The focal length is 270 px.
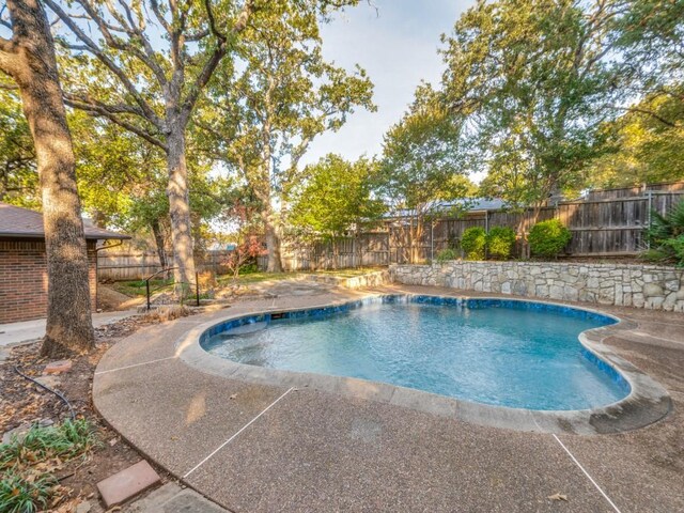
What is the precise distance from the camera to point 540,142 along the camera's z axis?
847cm

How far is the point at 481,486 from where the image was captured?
1649 millimetres

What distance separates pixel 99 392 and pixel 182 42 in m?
9.42

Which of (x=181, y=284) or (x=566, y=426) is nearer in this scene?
(x=566, y=426)

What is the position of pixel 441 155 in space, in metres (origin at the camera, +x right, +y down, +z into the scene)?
(3.96, -4.01, 10.73)

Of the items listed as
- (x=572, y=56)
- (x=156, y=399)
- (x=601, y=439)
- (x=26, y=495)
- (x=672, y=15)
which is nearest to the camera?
(x=26, y=495)

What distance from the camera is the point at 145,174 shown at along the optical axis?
1334cm

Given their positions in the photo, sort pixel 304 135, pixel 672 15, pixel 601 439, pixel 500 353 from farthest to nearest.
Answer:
pixel 304 135 > pixel 672 15 > pixel 500 353 > pixel 601 439

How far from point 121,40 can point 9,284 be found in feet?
23.1

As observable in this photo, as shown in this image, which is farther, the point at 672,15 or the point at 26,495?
the point at 672,15

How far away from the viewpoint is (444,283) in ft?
34.5

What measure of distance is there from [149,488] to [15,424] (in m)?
1.75

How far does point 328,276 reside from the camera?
11656 mm

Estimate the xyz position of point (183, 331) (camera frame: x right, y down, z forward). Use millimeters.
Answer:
(-2951, 1401, 5027)

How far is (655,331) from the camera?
4.71 metres

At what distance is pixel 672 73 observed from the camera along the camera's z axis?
331 inches

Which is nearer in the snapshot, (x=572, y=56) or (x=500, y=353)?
(x=500, y=353)

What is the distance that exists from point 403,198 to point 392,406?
1050 centimetres

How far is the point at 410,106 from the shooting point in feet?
39.2

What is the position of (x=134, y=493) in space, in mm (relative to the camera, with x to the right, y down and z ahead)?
(-1241, 1413, 1614)

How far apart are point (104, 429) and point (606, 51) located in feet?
52.1

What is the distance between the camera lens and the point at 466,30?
11047 mm

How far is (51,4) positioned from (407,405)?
1115cm
